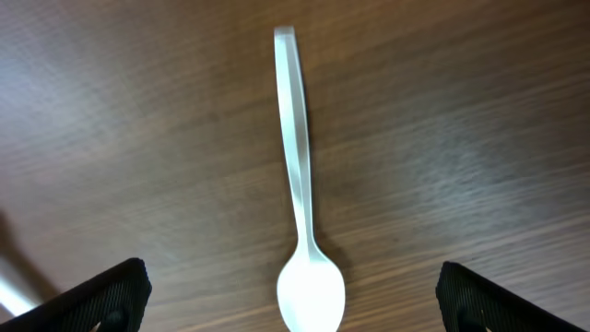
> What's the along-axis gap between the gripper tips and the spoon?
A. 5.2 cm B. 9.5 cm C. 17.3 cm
A
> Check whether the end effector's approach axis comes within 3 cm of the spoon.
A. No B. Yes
A
